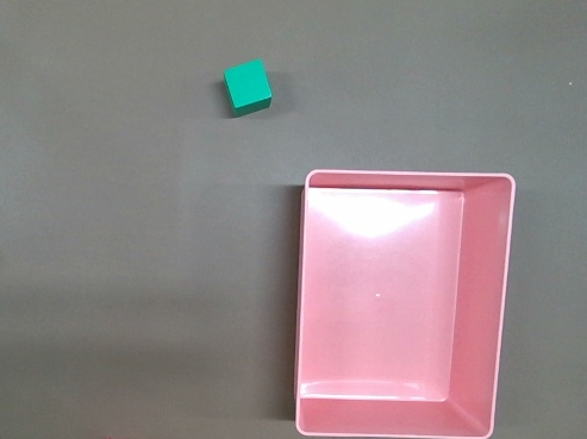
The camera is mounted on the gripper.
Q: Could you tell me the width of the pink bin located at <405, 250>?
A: 25.3 centimetres
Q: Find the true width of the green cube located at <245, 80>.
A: 5.1 centimetres
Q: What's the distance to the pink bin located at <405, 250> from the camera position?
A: 63.6 centimetres
